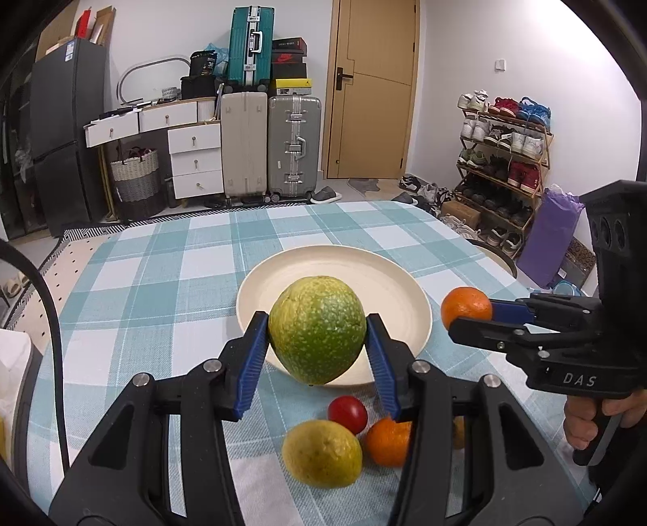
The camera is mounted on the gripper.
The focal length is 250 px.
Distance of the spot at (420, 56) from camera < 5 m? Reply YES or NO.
YES.
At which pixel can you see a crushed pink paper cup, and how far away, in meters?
I can't answer that: there isn't a crushed pink paper cup in the photo.
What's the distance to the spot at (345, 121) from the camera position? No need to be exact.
2.3 m.
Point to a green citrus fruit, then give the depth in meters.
(318, 330), 0.1 m
